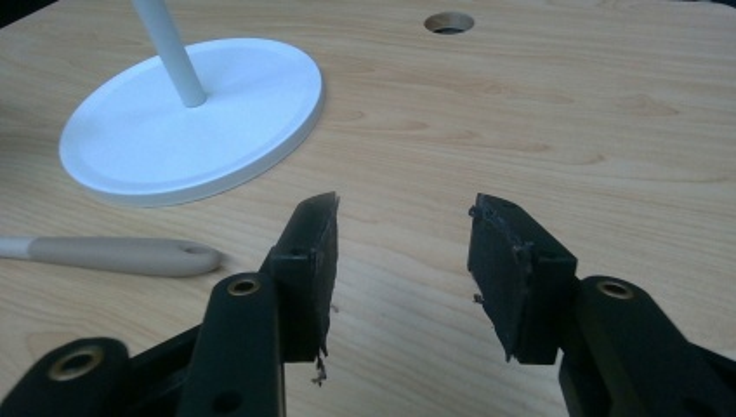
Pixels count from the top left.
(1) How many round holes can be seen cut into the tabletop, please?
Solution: Just one
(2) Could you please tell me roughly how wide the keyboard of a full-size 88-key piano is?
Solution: It is roughly 1.2 metres, or about 4 feet, wide.
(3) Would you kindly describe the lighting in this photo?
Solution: The lighting is rather dim and soft, with a slightly cool tint.
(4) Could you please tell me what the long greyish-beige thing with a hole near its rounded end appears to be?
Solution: A utensil's handle
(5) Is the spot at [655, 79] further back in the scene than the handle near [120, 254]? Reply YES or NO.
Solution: YES
